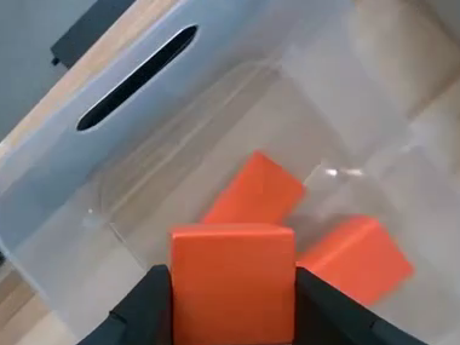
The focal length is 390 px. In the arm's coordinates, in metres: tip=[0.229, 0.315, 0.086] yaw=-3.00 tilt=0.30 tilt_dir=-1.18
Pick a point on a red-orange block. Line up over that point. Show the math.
Red-orange block: pixel (233, 265)
Spot straight below the gripper: (243, 289)
Gap right in the image: about -0.003 m
Gap up in the image: about 0.009 m
Image right, in the arm's axes = (cos(yaw), sin(yaw)) = (cos(-3.00), sin(-3.00)) = (-0.990, -0.141)
Image up, in the arm's axes = (-sin(yaw), cos(yaw)) = (0.141, -0.990)
Move = gap right * image right + gap up * image up = -0.003 * (-0.990, -0.141) + 0.009 * (0.141, -0.990) = (0.004, -0.008) m
New position = tip + move = (0.229, 0.315) + (0.004, -0.008) = (0.233, 0.307) m
Distance to move = sqrt(0.004^2 + (-0.008)^2) = 0.009 m
Lined up before moving (within 0.02 m)? 0.009 < 0.02, so yes
